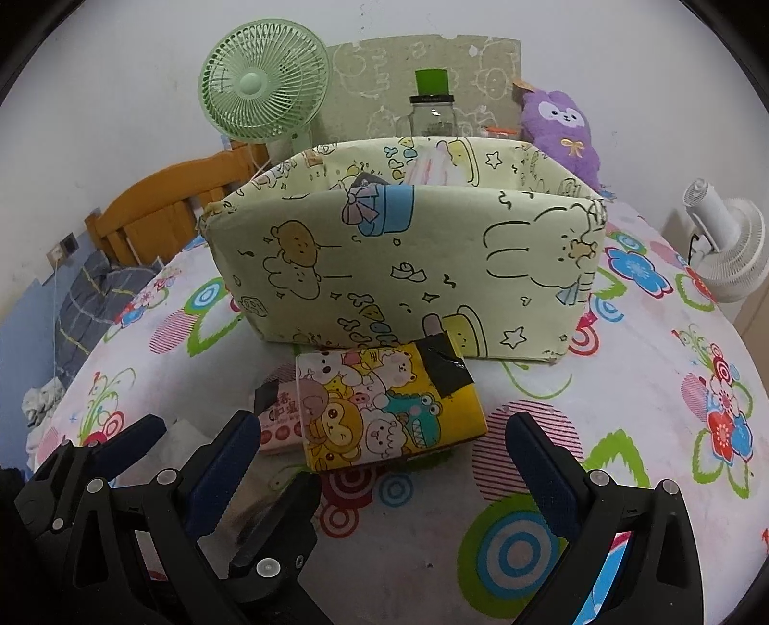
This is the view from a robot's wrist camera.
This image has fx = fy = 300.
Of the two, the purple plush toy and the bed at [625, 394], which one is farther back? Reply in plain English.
The more distant is the purple plush toy.
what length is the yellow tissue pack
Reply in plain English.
It's about 7.3 centimeters long.
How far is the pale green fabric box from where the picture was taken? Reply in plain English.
Roughly 12.4 centimeters.
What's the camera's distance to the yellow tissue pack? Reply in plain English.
Around 11.3 centimeters.
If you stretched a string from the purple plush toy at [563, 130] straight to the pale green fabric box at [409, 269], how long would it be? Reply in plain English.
Looks like 47.2 centimeters.
